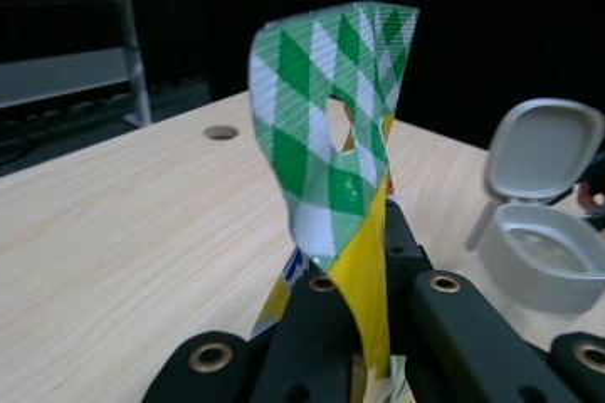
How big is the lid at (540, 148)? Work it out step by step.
Actual span ≈ 7.6 cm
Edges: (492, 141), (592, 157)
Span in pixels = √((592 − 492)² + (157 − 141)²) = 101 px
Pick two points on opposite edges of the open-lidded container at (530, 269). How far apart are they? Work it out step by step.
Actual span ≈ 14.1 cm
Edges: (525, 103), (552, 312)
Span in pixels = √((552 − 525)² + (312 − 103)²) = 211 px
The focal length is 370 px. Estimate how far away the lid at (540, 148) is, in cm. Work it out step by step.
Depth = focal length × actual span / span in pixels = 370 × 7.6 / 101 = 27.8 cm
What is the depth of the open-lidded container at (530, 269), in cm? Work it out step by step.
Depth = focal length × actual span / span in pixels = 370 × 14.1 / 211 = 24.7 cm
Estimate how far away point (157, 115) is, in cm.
210.0
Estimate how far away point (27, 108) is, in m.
1.859
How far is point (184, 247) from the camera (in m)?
0.340
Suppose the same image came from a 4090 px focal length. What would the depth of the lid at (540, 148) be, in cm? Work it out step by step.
Depth = focal length × actual span / span in pixels = 4090 × 7.6 / 101 = 307.8 cm
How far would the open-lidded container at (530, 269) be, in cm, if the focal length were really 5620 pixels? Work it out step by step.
Depth = focal length × actual span / span in pixels = 5620 × 14.1 / 211 = 375.6 cm
